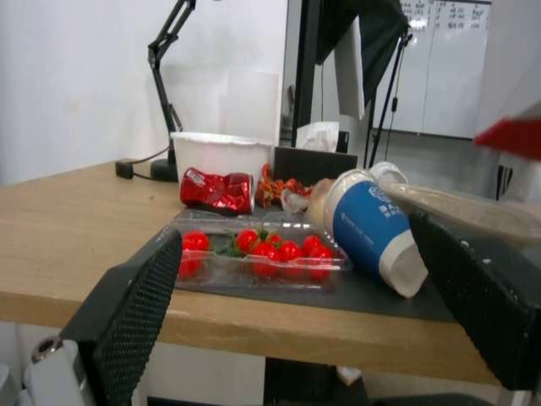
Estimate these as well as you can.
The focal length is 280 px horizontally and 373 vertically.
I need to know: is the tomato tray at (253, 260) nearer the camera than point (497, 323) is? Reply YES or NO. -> NO
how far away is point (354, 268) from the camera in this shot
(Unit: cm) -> 32.5 cm
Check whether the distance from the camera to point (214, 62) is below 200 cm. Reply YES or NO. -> YES
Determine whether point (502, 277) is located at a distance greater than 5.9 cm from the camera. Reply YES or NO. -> YES
